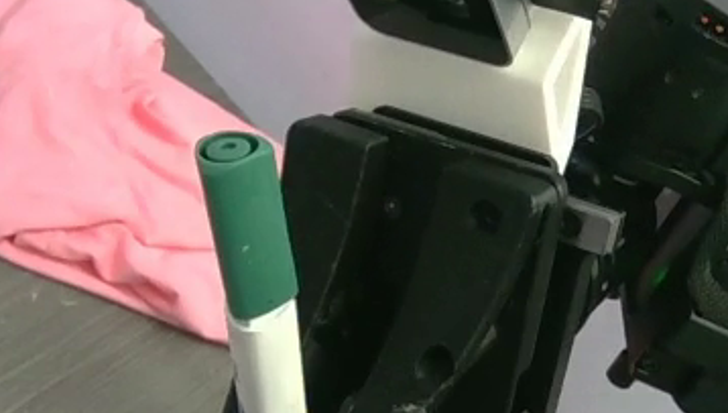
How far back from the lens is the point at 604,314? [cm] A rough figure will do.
The camera is separated from the point at 604,314 by 70 cm.
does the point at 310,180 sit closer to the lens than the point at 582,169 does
yep
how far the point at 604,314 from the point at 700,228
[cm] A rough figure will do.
The point at 700,228 lies at a distance from the point at 604,314 of about 46 cm.
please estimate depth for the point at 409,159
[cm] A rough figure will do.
The camera depth at the point at 409,159 is 20 cm.
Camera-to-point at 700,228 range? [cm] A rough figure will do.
The range from the camera to the point at 700,228 is 26 cm.
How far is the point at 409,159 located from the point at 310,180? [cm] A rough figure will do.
Taking depth into account, the point at 409,159 and the point at 310,180 are 2 cm apart.
